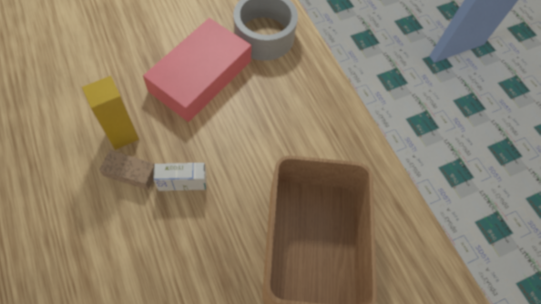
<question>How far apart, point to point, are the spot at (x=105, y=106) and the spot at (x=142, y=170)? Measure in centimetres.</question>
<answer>9.7</answer>
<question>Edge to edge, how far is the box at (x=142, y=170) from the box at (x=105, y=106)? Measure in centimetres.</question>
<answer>0.9</answer>
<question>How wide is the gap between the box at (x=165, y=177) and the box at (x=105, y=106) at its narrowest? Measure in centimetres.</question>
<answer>6.0</answer>
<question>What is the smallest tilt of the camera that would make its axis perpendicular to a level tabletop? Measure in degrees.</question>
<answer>25</answer>
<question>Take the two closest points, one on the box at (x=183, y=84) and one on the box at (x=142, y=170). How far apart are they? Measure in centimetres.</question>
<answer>8.0</answer>
